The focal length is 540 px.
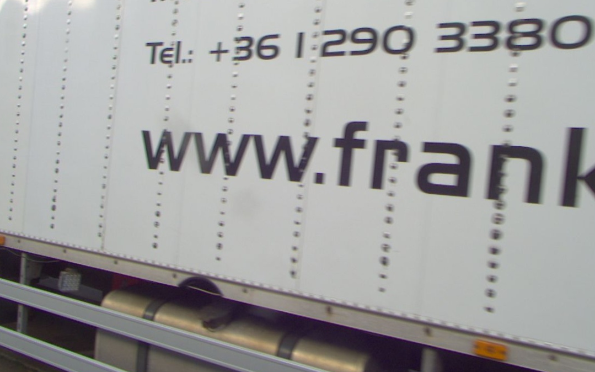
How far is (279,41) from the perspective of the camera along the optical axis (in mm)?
2366

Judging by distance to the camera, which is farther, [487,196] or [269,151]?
[269,151]

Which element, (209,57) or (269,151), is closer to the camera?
(269,151)

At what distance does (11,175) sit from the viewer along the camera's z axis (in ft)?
10.8

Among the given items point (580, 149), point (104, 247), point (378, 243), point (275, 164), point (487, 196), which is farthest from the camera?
point (104, 247)

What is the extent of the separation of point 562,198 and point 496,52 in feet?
1.73

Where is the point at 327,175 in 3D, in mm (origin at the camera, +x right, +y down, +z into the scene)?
(126, -39, 2226)

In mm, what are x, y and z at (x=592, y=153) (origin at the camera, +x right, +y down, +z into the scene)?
(947, -102, 1730)

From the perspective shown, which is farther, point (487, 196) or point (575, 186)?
point (487, 196)

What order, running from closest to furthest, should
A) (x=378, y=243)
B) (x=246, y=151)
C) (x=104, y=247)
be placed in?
(x=378, y=243), (x=246, y=151), (x=104, y=247)

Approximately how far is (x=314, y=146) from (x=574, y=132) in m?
0.95

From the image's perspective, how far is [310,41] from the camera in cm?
228

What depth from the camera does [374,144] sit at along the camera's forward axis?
6.98 feet

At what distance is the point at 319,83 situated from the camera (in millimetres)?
2246

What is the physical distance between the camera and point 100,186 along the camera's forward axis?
2.88 meters

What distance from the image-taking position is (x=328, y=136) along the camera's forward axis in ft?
7.31

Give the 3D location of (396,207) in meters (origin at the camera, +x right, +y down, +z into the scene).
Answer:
(0.37, 0.08, 2.04)

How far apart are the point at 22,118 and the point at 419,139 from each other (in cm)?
238

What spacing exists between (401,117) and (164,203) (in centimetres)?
123

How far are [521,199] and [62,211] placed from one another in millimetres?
2382

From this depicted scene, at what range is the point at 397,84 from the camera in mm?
2092

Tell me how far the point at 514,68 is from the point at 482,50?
0.13m

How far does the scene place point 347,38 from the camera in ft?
7.17
